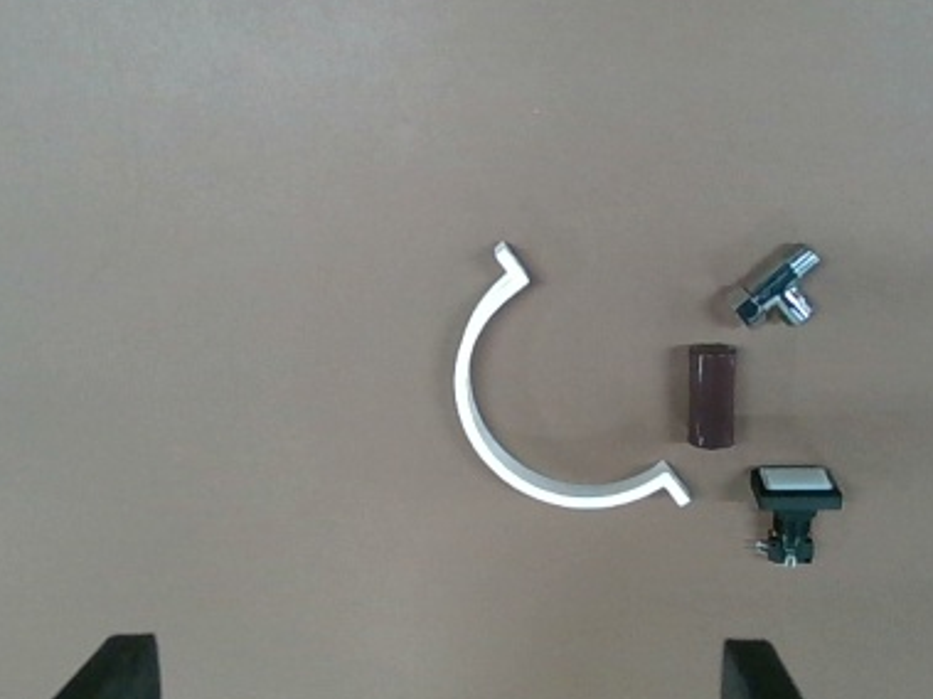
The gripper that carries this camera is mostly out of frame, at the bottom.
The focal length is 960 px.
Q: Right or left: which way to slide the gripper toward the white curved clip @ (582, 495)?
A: right
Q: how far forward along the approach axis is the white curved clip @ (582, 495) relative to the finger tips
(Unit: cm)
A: 43.8 centimetres
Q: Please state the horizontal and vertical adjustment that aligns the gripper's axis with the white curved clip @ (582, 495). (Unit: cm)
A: right 6.2 centimetres; down 8.0 centimetres
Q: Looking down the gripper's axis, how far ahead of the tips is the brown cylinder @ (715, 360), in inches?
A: 16.4 inches
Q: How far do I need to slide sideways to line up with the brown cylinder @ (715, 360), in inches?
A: right 5.5 inches
